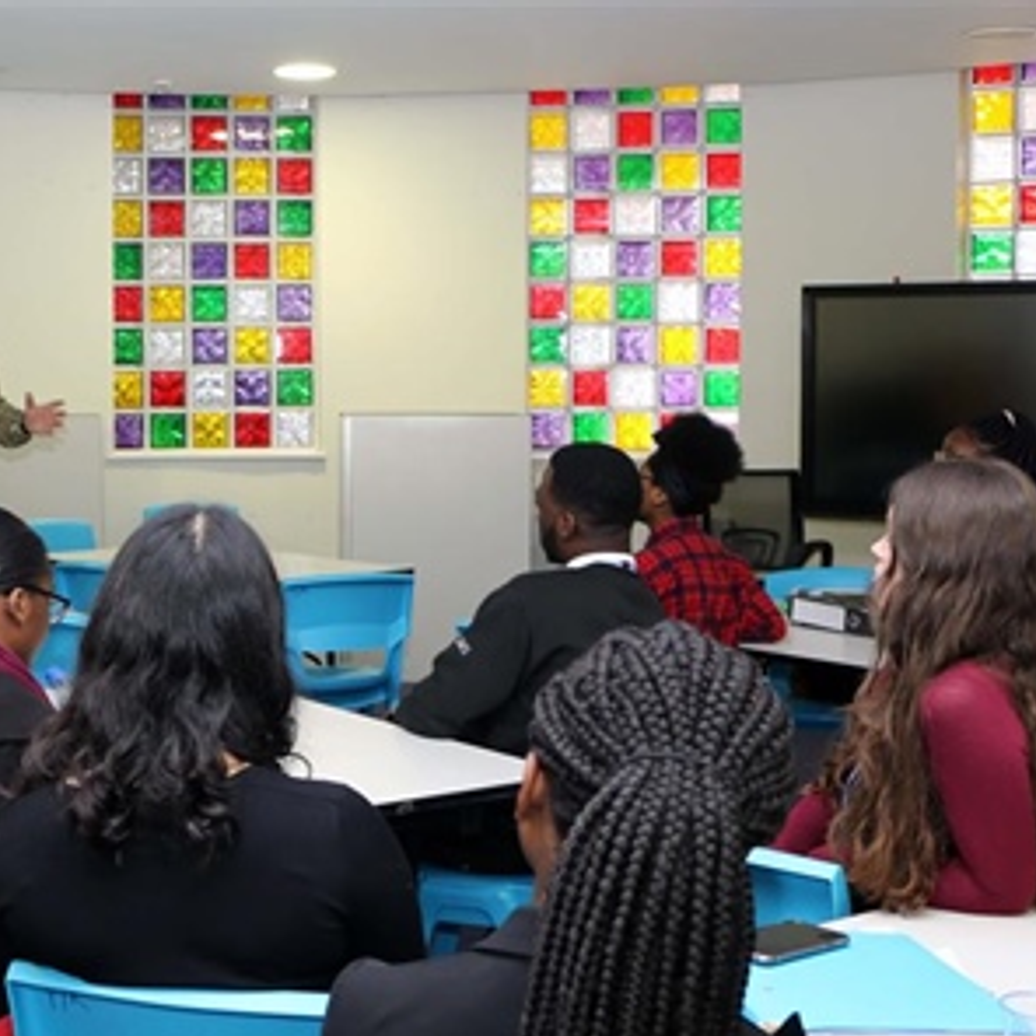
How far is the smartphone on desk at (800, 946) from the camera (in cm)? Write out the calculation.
Edges: (752, 954), (848, 935)
True span ≈ 11.2 cm
Span in the image = sqrt((848 - 752)^2 + (954 - 935)^2) = 98 px
Focal length ≈ 2030 px
Depth = focal length * true span / span in the image = 2030 * 11.2 / 98 = 232.0 cm
